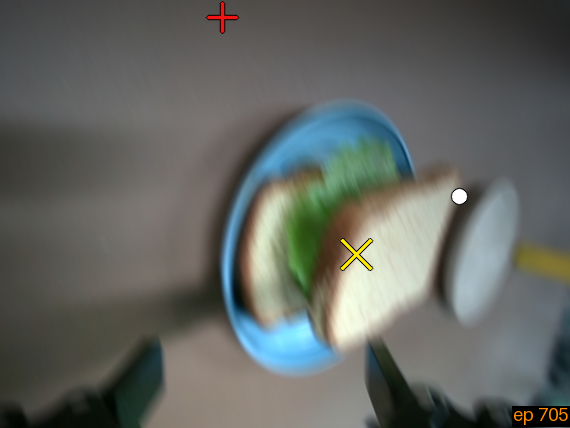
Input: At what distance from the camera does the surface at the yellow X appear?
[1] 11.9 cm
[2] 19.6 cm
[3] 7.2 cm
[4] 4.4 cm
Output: [2]
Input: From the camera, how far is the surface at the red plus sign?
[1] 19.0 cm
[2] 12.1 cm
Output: [1]
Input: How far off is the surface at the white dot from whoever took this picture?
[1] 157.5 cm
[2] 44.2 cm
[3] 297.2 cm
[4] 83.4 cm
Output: [2]
